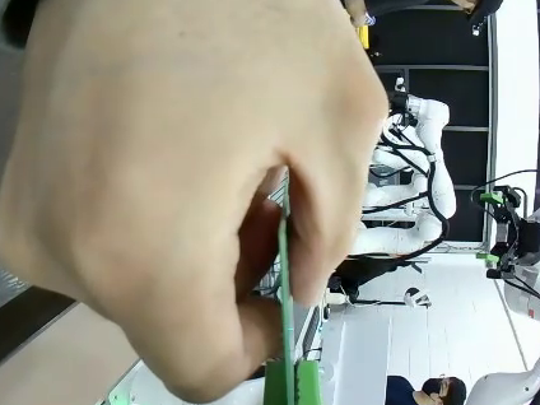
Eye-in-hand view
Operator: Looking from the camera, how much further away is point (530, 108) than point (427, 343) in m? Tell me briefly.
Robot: It's 0.81 meters farther away.
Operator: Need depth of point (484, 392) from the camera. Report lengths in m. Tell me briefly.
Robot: About 0.77 meters.
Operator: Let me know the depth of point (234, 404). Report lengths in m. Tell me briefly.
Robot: Point (234, 404) sits about 0.87 meters away.
